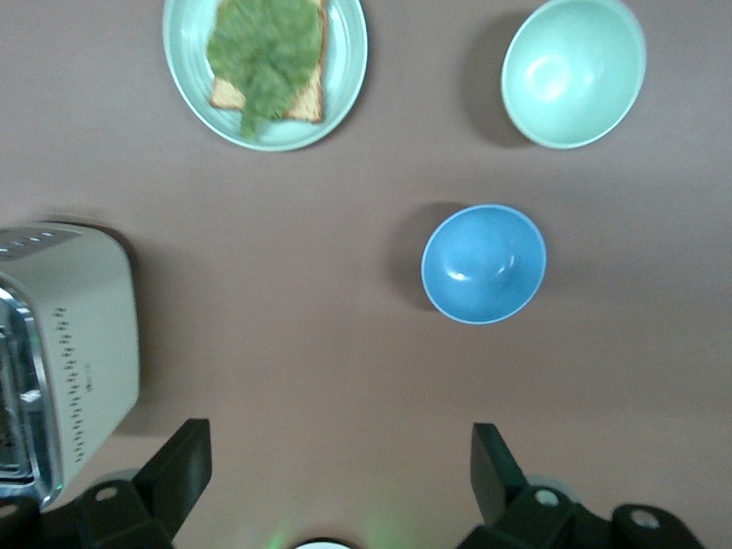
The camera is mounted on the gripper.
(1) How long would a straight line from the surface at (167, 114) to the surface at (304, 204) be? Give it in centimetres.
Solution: around 17.4 centimetres
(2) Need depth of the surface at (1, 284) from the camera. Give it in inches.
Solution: around 13.8 inches
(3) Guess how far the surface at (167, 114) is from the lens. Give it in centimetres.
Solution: around 47.5 centimetres
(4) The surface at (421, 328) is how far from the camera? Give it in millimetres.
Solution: around 561 millimetres
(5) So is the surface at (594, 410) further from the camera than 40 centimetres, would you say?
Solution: yes
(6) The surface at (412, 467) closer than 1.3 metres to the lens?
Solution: yes
